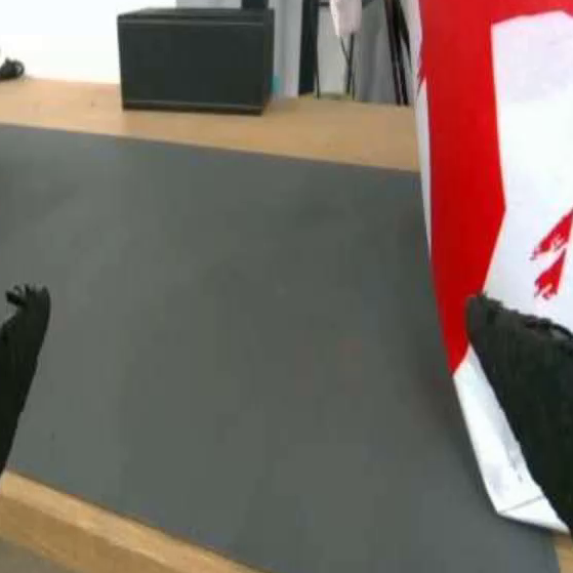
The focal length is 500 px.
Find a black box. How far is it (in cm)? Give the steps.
Pixel: (185, 57)
Endpoints: (120, 60), (272, 60)
Span in the image = 272 − 120 = 152 px
Real span ≈ 20.9 cm
Depth = focal length × real span / span in the image = 500 × 20.9 / 152 = 68.8 cm
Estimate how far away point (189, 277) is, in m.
0.373
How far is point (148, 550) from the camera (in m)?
0.206
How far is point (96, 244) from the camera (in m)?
0.409
